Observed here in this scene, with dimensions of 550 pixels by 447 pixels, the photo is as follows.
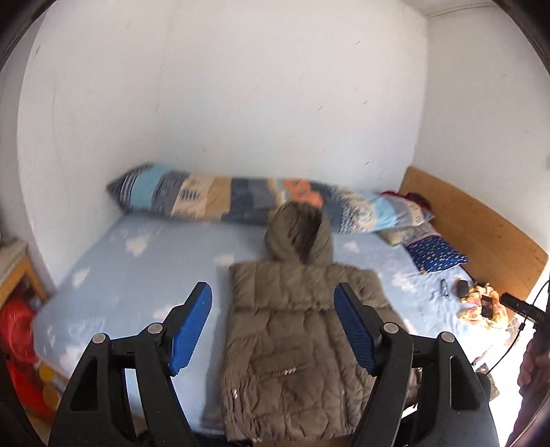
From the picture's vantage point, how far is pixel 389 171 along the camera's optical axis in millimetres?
1450

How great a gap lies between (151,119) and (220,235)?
93.6cm

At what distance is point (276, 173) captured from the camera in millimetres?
1392

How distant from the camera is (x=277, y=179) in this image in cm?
134.2

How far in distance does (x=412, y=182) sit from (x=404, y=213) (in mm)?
582

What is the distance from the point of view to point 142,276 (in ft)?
1.94

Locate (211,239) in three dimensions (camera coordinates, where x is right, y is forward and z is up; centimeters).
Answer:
(-25.9, 85.5, -4.5)

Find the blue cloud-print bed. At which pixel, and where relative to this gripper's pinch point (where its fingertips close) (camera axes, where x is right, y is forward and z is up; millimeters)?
(137,275), offset (-455, 459, -119)

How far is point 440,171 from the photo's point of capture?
1.14 m

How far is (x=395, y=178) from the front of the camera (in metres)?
1.48

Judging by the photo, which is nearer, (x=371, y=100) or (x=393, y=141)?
(x=371, y=100)

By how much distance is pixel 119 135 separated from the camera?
0.78 m

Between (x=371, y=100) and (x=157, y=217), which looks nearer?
(x=157, y=217)

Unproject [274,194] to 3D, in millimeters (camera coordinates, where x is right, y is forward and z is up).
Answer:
(7, 1068, 174)

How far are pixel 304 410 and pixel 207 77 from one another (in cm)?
157.3

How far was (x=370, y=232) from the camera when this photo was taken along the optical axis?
1.14 m

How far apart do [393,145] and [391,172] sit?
217 mm

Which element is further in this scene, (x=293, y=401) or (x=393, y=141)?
(x=393, y=141)

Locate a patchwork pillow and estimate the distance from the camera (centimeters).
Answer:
(213, 199), 96.6 centimeters
